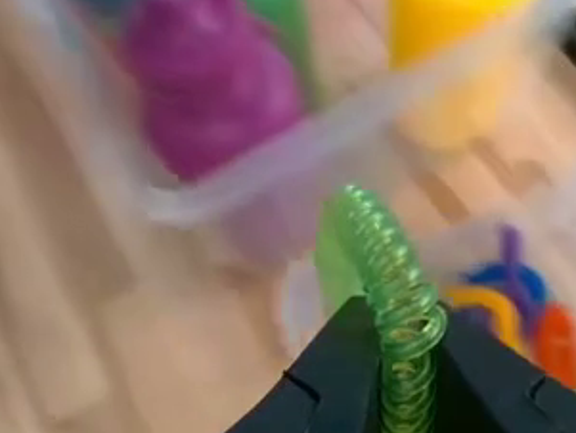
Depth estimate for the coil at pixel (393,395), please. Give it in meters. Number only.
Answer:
0.085
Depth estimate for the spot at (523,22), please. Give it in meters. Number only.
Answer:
0.250
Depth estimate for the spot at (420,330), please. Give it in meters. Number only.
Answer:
0.088
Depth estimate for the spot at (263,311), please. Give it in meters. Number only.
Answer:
0.371
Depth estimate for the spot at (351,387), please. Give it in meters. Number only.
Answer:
0.071
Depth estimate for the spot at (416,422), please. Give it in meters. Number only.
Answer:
0.086
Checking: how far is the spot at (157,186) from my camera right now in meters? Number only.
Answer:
0.250
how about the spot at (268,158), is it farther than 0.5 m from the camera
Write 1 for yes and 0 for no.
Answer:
0
